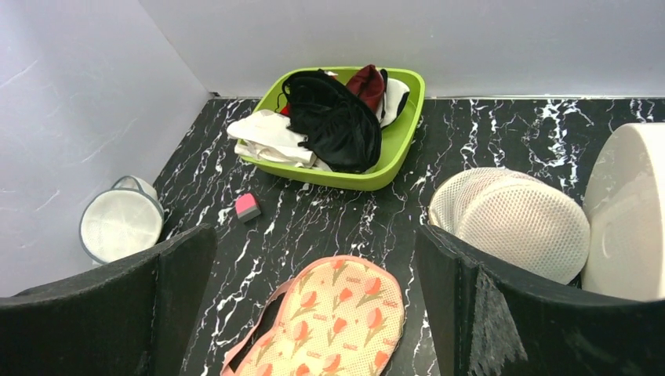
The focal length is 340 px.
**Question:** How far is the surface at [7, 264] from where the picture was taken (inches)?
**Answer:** Approximately 25.2 inches.

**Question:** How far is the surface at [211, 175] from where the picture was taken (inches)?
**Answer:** It's about 31.3 inches away.

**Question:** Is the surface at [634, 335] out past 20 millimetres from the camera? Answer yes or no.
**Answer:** yes

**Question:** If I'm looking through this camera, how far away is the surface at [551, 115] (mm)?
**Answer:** 612 millimetres, roughly.

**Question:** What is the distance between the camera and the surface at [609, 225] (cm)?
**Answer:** It's roughly 35.5 centimetres from the lens.

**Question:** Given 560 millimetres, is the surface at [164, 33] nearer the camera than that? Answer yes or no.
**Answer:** no

